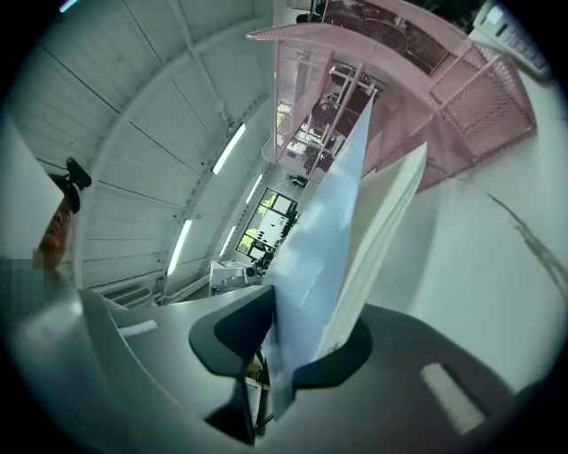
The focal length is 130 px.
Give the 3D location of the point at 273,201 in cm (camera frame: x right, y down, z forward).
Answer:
(-37.5, -69.4, 445.4)

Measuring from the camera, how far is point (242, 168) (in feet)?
12.656

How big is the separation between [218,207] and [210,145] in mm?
1851

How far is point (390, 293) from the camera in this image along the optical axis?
0.446 ft

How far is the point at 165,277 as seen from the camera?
7.428ft

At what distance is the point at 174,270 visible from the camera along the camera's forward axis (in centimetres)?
271.2

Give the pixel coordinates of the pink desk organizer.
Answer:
(461, 98)

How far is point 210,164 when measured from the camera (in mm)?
2497

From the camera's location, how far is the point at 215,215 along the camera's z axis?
3.675 meters

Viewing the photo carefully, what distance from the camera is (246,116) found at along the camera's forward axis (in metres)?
2.608

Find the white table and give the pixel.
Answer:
(506, 285)

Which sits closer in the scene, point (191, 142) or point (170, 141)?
point (170, 141)

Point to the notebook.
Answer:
[324, 258]

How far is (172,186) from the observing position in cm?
183.4

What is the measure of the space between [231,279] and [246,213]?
453.5cm

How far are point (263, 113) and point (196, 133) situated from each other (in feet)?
7.494

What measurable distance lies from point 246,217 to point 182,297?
10.171 ft

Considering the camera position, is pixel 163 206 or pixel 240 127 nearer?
pixel 163 206

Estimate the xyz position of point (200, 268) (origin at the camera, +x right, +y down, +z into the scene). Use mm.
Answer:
(-2950, 1603, 4079)

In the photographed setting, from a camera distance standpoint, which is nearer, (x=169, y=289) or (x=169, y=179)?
(x=169, y=179)
